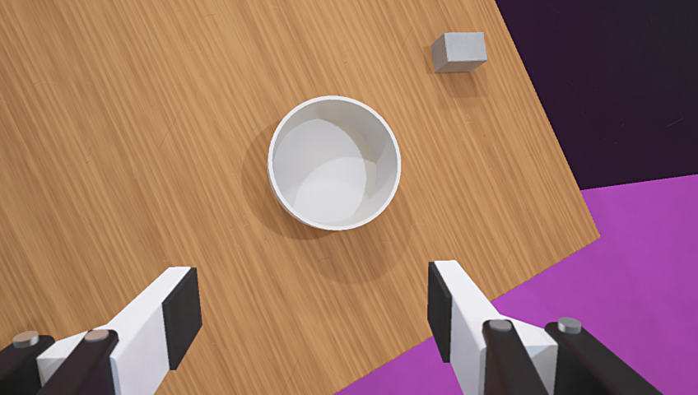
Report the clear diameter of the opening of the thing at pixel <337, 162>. 11.9 centimetres
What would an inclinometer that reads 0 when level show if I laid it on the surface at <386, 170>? 84 degrees
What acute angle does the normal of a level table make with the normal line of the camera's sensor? 15 degrees
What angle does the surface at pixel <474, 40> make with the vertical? 90 degrees
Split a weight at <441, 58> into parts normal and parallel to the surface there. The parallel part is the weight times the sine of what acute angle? 90 degrees
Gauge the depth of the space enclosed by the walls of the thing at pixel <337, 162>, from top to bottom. 5.3 centimetres
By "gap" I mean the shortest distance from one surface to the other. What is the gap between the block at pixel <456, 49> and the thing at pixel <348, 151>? 11.0 centimetres
